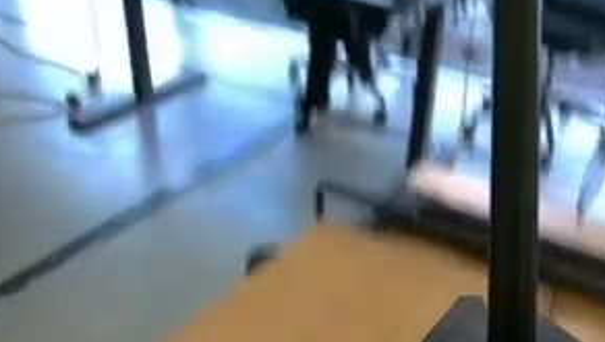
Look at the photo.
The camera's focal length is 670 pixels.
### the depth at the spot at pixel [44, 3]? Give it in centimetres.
417.3 centimetres

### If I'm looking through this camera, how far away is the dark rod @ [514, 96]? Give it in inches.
3.2 inches

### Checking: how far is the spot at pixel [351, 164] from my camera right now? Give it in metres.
2.771 metres

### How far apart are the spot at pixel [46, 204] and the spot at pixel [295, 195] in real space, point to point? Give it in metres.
0.834 metres

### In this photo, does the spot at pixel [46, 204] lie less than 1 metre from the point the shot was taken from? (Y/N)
N

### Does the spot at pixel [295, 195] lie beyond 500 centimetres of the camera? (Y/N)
N

